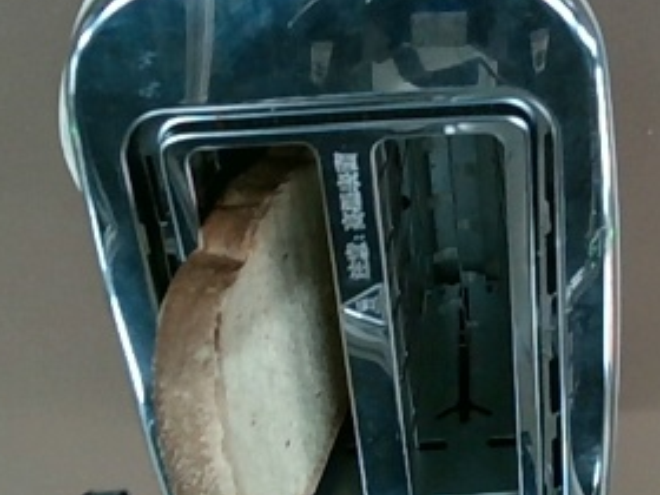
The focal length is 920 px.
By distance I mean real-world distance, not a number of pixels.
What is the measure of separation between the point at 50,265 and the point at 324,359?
0.237m

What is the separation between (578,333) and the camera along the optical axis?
27.6 cm

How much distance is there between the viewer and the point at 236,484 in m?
0.255

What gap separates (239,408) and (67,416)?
0.320m

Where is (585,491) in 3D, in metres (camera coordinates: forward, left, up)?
(0.307, -0.086, -0.082)

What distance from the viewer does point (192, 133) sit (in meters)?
0.256

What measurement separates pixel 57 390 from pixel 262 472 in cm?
29.7

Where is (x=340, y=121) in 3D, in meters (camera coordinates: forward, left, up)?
(0.247, -0.003, 0.034)

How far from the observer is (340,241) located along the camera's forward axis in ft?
0.871

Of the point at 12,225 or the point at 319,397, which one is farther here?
the point at 12,225

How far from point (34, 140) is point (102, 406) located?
16.1 centimetres

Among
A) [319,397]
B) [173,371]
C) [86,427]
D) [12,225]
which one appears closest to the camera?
[173,371]

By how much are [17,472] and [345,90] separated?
0.414 metres

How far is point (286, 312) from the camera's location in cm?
28.8

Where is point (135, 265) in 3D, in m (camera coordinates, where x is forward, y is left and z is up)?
(0.277, 0.055, -0.004)

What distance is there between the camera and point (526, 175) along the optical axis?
0.819 ft

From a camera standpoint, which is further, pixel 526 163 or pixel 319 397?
pixel 319 397

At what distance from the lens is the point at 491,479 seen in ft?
1.044

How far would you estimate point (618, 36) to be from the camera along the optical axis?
0.404m

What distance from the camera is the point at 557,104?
0.238 m

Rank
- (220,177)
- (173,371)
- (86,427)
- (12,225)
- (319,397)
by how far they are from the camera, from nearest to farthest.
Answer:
(173,371) < (220,177) < (319,397) < (12,225) < (86,427)

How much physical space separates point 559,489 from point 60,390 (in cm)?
32.3

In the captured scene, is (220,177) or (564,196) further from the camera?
(220,177)
